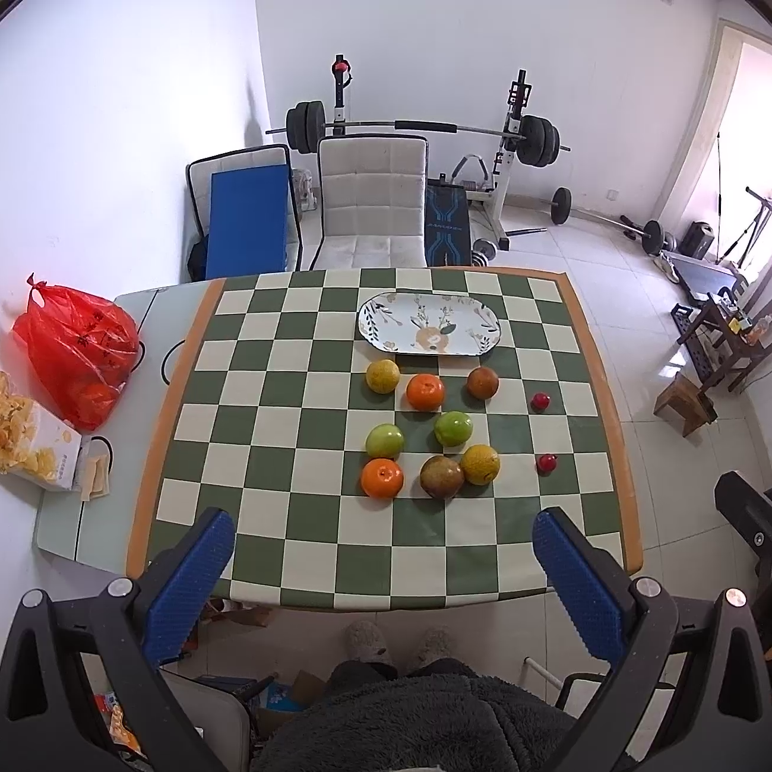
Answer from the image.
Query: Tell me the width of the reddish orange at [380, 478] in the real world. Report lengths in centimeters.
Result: 6 centimeters
